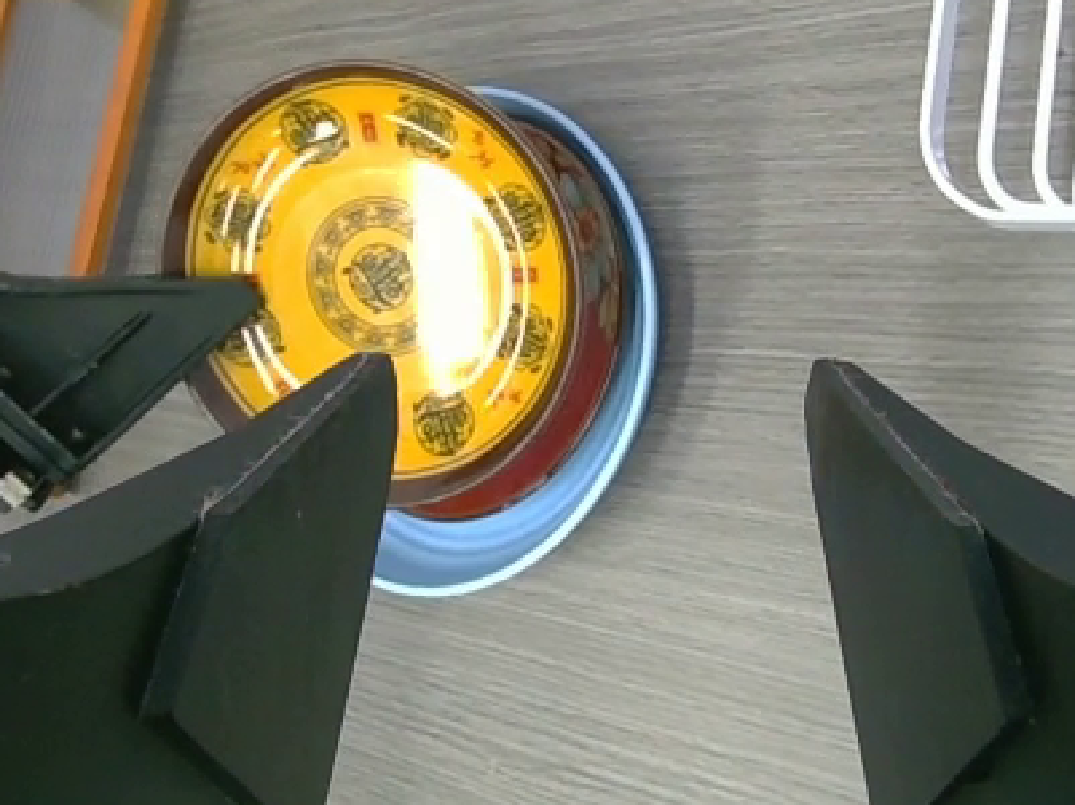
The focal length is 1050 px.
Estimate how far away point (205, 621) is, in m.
0.082
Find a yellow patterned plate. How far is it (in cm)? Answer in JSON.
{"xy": [387, 207], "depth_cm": 35.5}
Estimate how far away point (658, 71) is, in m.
0.403
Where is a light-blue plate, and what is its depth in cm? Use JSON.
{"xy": [430, 556], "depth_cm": 40.1}
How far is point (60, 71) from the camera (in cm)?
62.6
